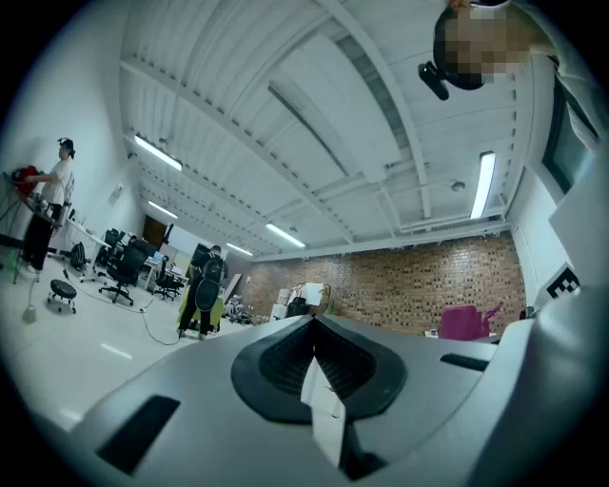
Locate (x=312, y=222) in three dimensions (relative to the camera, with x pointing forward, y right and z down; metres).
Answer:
(3.518, 0.064, -0.534)

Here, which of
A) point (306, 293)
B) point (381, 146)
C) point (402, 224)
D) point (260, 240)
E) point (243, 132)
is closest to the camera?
point (381, 146)

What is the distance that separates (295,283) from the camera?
4.33 metres

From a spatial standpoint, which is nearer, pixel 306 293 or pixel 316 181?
pixel 316 181

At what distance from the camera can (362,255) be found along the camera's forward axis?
10.936 ft

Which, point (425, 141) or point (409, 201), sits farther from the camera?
point (409, 201)

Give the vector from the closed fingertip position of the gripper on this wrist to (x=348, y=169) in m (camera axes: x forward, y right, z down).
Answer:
(1.581, 0.487, -1.002)

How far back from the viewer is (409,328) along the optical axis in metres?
2.01

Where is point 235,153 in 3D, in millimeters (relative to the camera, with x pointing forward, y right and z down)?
(2043, -1260, -1528)

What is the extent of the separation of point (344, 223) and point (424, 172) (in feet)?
6.51

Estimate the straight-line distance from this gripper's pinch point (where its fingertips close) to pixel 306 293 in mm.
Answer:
3410

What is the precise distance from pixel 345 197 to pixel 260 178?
1649 mm

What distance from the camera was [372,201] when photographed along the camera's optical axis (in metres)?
2.46

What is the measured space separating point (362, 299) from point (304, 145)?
301.5 cm

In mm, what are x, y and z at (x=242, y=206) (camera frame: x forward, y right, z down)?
(3337, -1692, -921)

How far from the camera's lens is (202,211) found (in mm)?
3964

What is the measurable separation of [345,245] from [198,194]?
4.33m

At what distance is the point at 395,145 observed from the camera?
47.43 inches

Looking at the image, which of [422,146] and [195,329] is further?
[195,329]

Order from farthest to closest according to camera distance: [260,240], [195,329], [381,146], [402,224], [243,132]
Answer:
[260,240] > [402,224] > [195,329] > [243,132] > [381,146]

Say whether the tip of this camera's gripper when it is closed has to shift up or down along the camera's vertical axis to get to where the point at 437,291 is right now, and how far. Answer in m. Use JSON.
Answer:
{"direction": "down", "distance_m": 0.790}

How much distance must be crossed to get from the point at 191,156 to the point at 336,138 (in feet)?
9.24

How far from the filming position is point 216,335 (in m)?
2.16

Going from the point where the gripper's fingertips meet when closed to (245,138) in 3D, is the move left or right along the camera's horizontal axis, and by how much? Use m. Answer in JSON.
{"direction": "left", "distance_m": 0.939}

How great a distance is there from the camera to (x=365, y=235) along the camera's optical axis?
139.63 inches

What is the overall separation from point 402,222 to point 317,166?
6.796ft

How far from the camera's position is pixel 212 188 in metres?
2.82
